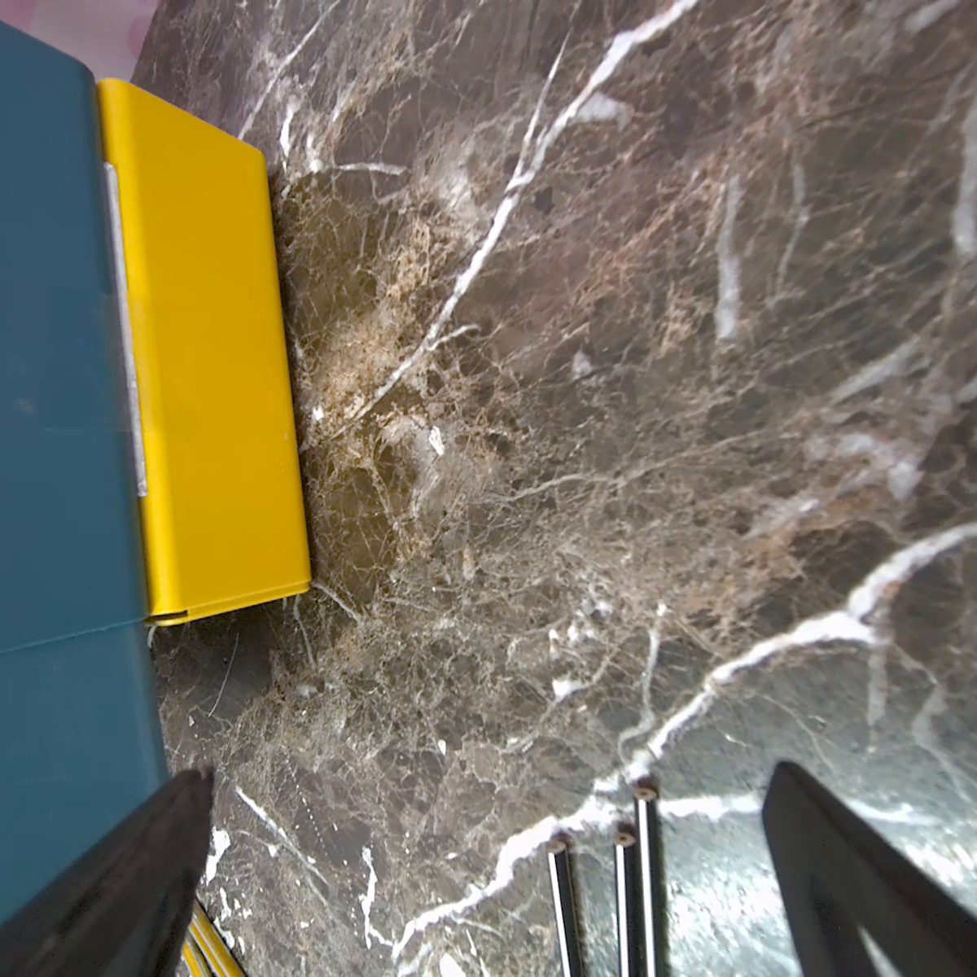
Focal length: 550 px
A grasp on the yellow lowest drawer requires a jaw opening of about seven centimetres.
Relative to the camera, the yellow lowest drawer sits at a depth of twenty-four centimetres.
